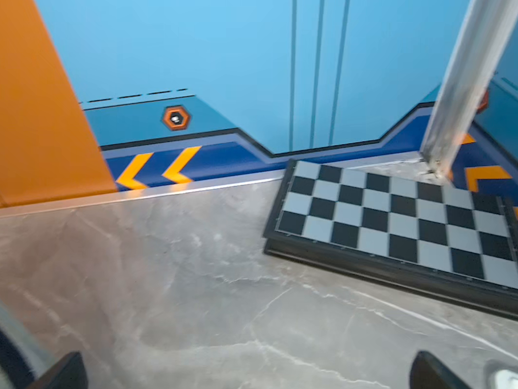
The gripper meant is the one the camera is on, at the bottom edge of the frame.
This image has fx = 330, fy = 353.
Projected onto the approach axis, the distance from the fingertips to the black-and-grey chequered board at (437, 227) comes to 30.4 cm.
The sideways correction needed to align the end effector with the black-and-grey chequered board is 24.9 cm right.
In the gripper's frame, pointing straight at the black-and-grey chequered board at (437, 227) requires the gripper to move down.
